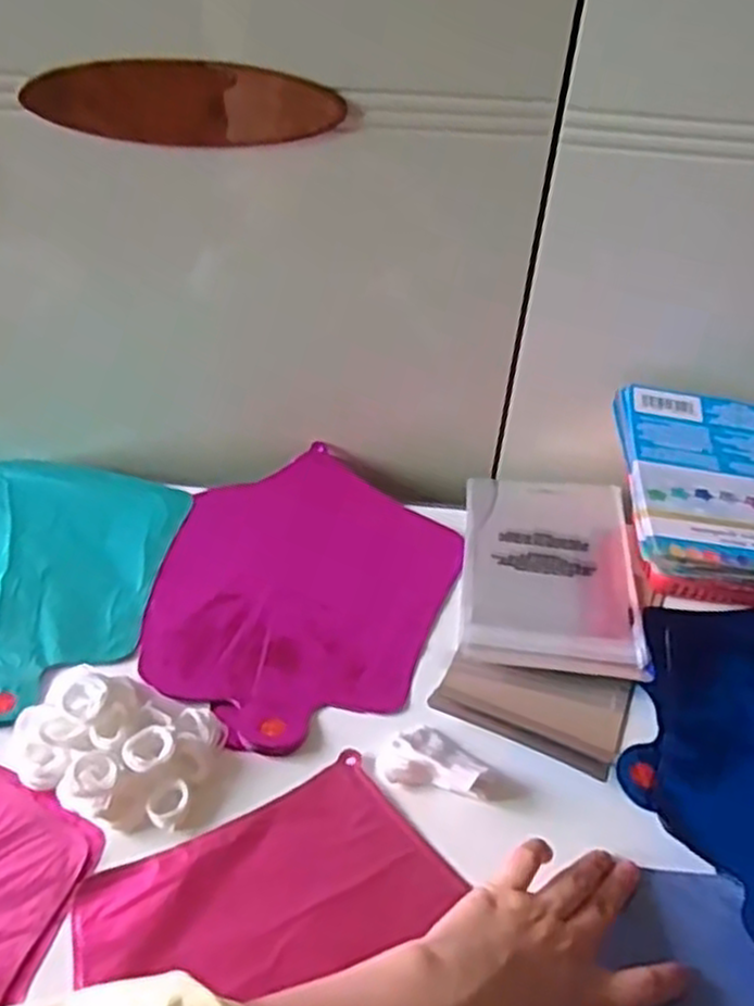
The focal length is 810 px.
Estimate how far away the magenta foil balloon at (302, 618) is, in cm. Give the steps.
Opposite edges: (362, 478), (229, 743)
Actual size ~ 21.1 cm
Size in pixels = sqrt((362 - 229)**2 + (743 - 478)**2) = 297 px
Depth = focal length * actual size / size in pixels = 810 * 21.1 / 297 = 57.5 cm
